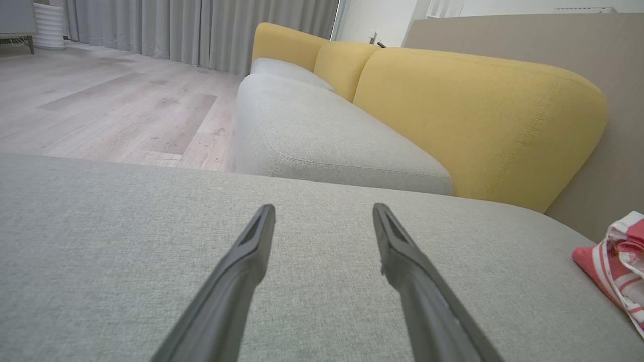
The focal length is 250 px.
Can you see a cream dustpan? No.
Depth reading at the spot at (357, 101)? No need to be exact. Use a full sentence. The range from the camera to the spot at (357, 101) is 59 inches.
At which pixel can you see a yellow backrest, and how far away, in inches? (478, 111), 28 inches
